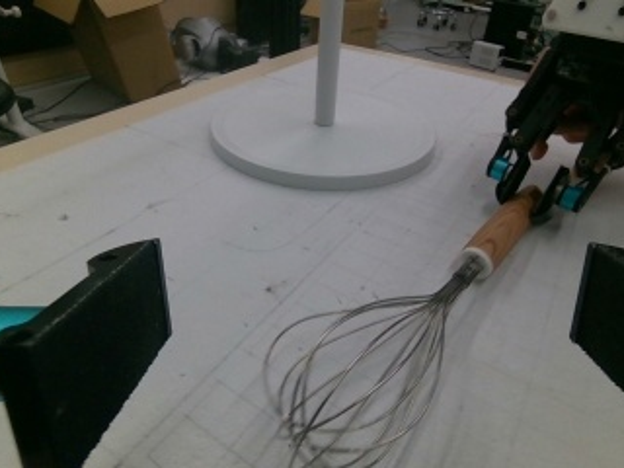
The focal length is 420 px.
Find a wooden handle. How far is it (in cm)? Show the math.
Position in the image: (496, 238)
Edges: (494, 215), (517, 236)
Size in pixels = √((517 − 494)² + (236 − 215)²) = 31 px
Real size ≈ 1.9 cm
Depth = focal length × real size ÷ size in pixels = 420 × 1.9 ÷ 31 = 25.7 cm
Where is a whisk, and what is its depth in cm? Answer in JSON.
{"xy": [351, 394], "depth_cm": 18.8}
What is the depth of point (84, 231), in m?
0.27
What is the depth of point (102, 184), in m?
0.32
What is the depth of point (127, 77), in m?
1.94
